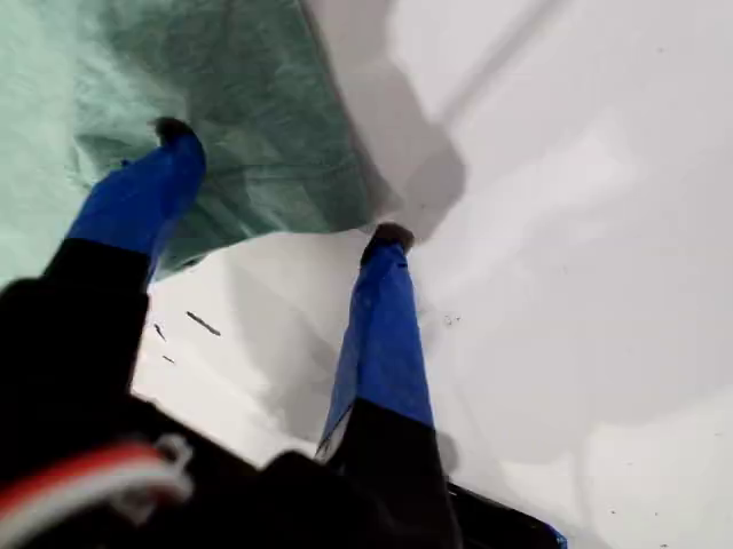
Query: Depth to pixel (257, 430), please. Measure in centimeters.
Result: 29.1 cm
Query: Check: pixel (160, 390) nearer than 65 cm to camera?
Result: yes
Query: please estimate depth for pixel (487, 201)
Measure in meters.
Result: 0.149 m
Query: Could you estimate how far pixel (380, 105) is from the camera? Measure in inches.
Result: 5.5 in
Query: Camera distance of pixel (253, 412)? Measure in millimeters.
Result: 280 mm
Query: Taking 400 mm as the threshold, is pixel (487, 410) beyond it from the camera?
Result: no
